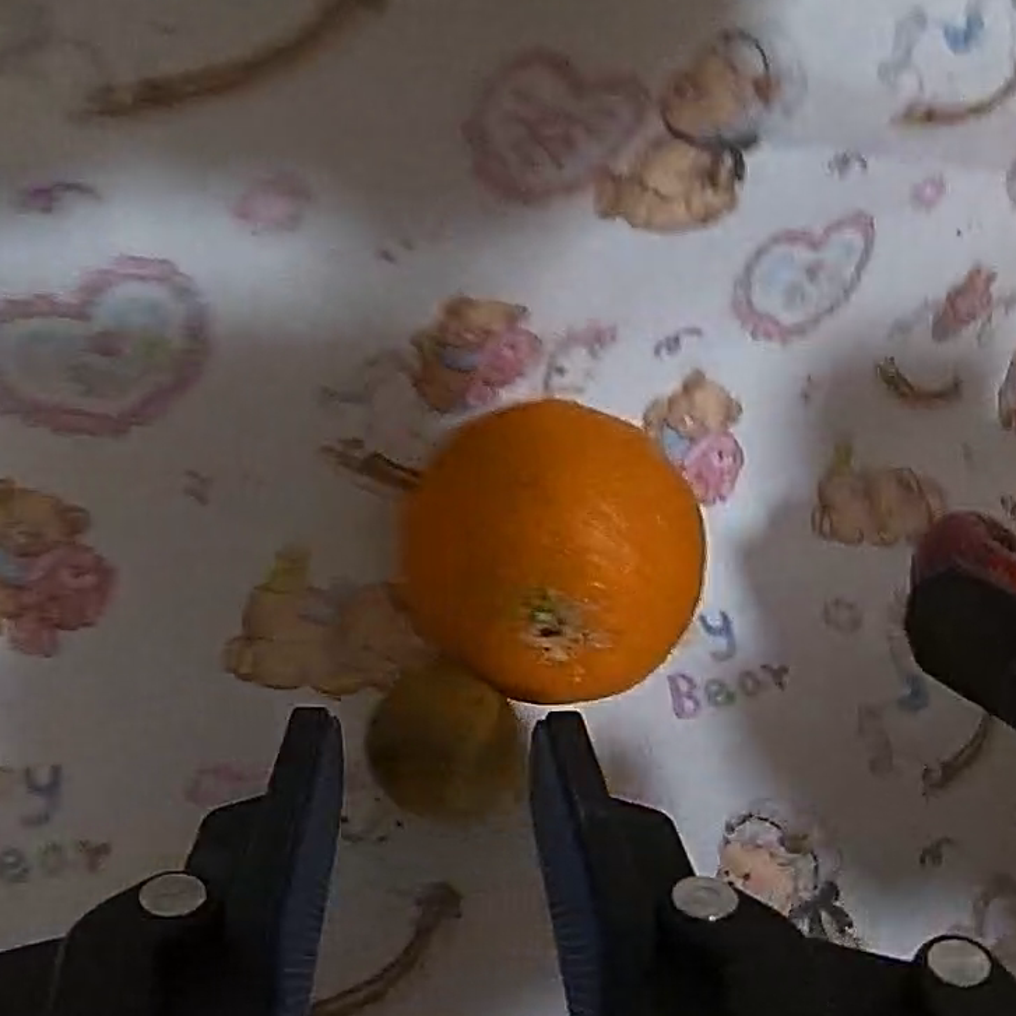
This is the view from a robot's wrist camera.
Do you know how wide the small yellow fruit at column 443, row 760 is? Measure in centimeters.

2.6 centimeters or so.

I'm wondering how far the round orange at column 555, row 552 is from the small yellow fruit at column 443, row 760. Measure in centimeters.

It comes to 3.6 centimeters.

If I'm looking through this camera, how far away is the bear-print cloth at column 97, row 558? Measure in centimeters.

Maybe 14.2 centimeters.

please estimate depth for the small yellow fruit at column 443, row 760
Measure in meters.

Approximately 0.127 meters.

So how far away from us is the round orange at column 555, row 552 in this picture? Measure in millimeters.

126 millimeters or so.

